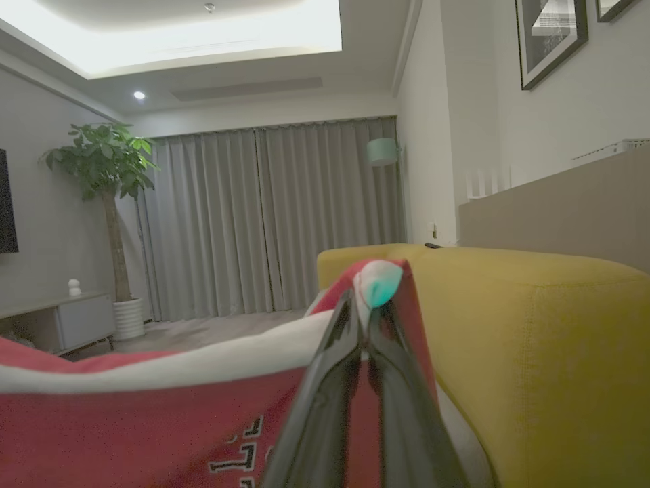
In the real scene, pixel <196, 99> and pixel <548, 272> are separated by 12.8ft, point to point.
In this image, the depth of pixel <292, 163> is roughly 12.3ft.
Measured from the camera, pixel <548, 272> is 1.8ft away.
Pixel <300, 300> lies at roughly 12.3ft from the camera.
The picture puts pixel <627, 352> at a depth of 1.6ft.
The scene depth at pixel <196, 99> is 12.1ft.
